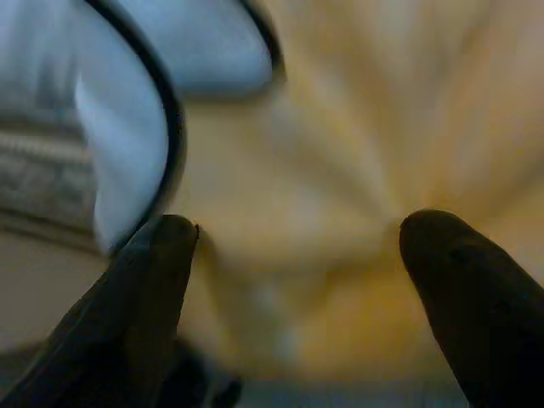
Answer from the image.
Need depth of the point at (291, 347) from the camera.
~4.8 in
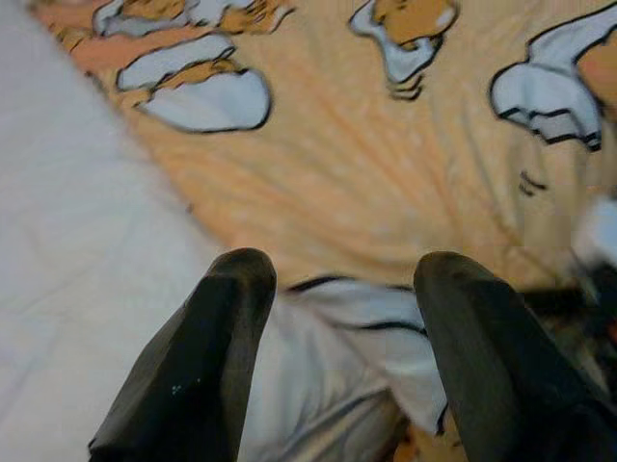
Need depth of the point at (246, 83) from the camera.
~16.0 in
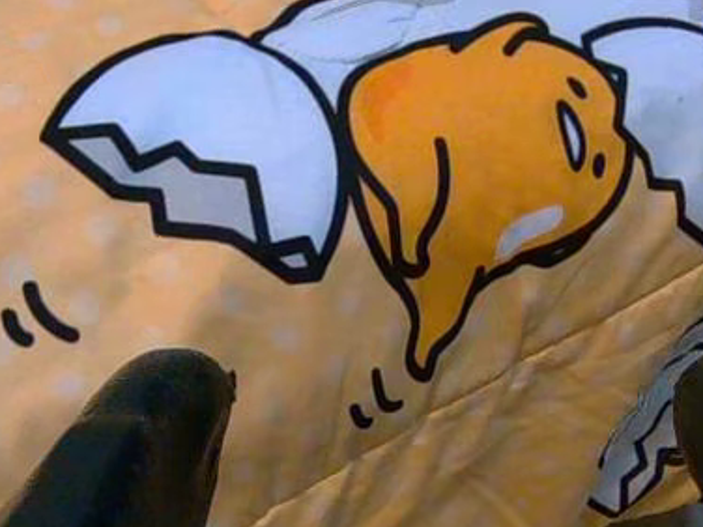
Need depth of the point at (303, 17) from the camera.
~13.4 in
